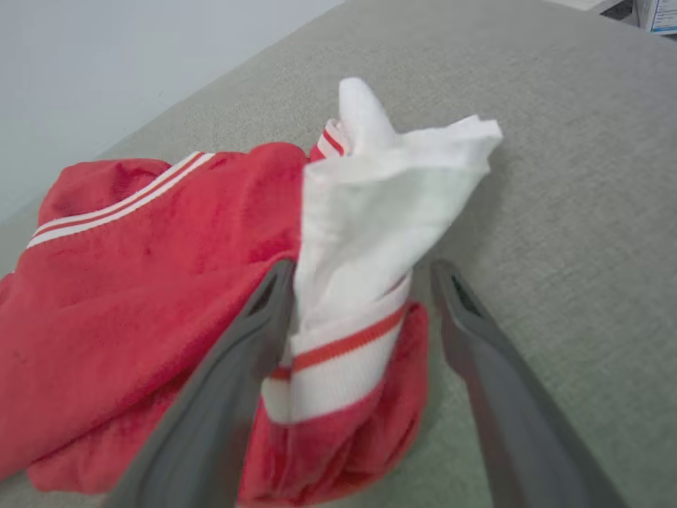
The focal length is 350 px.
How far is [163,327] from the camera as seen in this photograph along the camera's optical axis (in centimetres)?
13.4

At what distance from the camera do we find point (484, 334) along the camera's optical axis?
0.254ft

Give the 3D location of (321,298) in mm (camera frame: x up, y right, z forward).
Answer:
(-13, -5, 106)

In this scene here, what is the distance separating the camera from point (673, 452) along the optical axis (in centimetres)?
8.5

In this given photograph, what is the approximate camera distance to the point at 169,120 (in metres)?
0.353

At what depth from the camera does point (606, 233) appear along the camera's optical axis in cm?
12.4

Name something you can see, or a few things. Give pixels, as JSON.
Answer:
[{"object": "garment", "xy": [142, 281]}]

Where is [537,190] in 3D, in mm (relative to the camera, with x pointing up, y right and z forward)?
(28, 88, 146)

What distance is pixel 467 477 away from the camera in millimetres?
101

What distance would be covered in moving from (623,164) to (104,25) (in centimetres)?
59.8

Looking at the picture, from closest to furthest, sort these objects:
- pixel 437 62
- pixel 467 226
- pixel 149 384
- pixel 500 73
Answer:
1. pixel 149 384
2. pixel 467 226
3. pixel 500 73
4. pixel 437 62

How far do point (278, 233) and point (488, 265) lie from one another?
0.290 feet

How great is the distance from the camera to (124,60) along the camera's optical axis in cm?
48.7

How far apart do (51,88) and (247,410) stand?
61.1 cm

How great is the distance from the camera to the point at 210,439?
6.5 cm

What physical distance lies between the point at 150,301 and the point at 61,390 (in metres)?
0.046

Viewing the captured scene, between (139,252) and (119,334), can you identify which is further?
(139,252)

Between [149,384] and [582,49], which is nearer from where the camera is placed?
[149,384]
